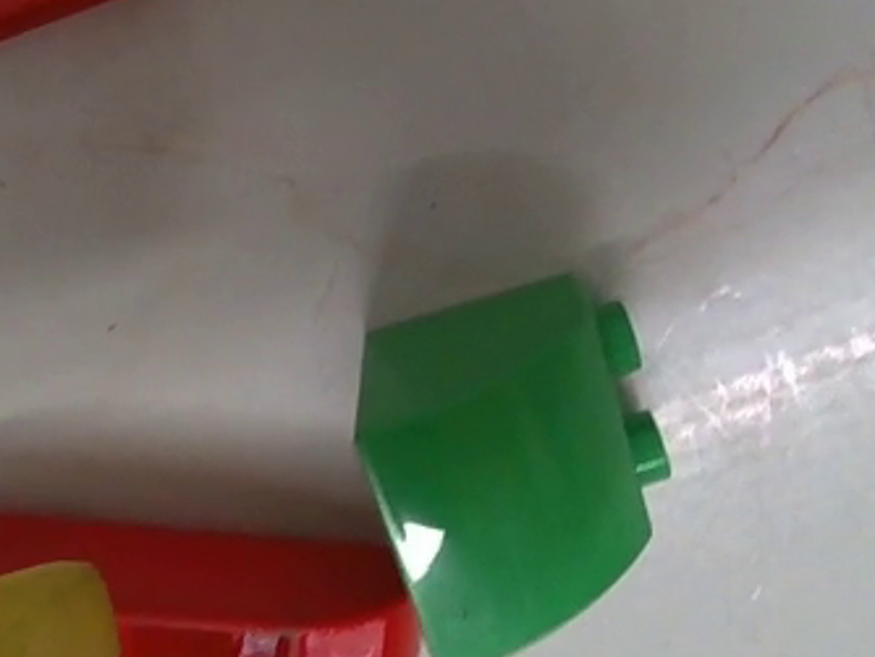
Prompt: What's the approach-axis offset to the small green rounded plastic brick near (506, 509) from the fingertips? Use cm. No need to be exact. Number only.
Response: 2

